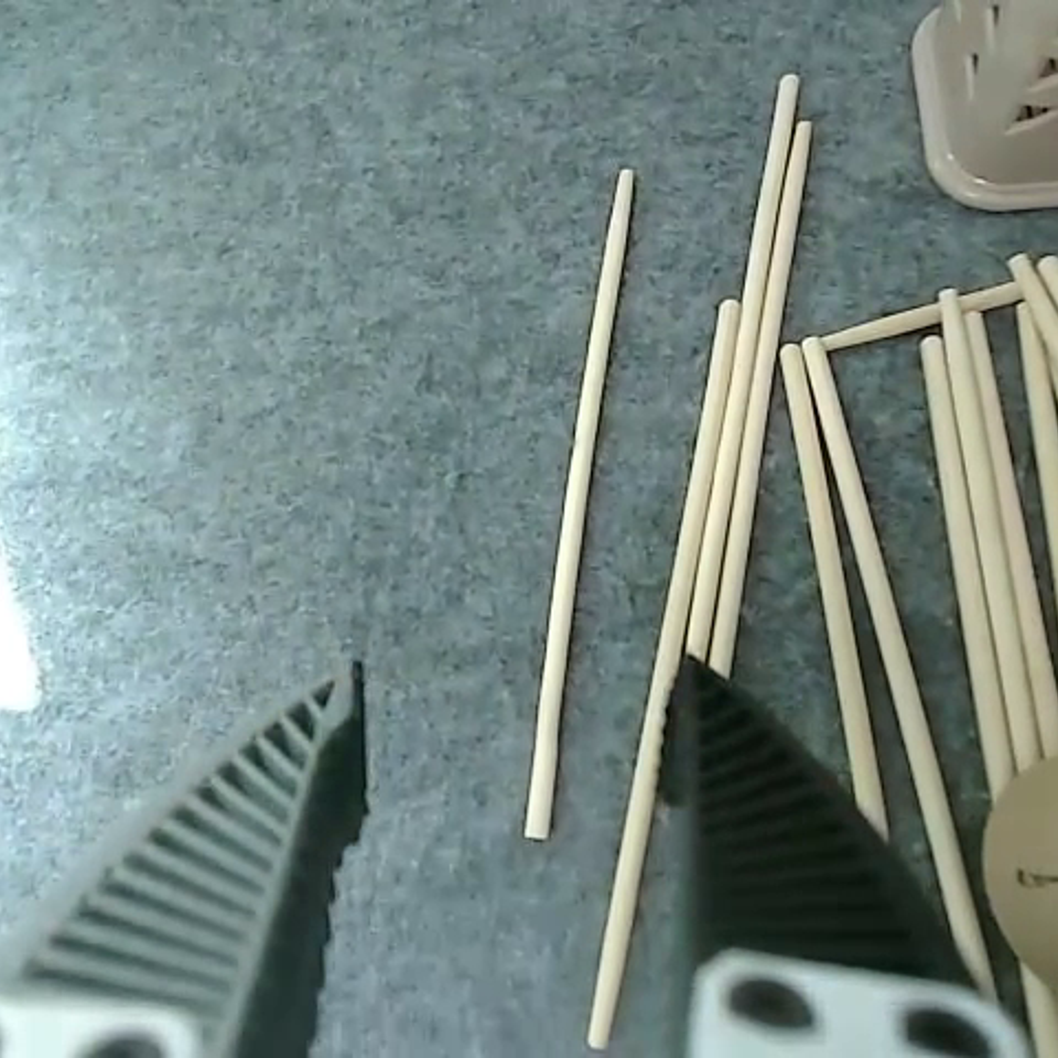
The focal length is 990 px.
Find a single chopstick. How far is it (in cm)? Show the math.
Location: (583, 488)
Opposite edges: (534, 839), (622, 170)
Size in the image = sqrt((622 - 534)^2 + (839 - 170)^2) = 675 px
Physical size: about 19.2 cm
Depth = focal length * physical size / size in the image = 990 * 19.2 / 675 = 28.2 cm
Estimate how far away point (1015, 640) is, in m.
0.24
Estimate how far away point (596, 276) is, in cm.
29.1
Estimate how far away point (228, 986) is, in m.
0.08
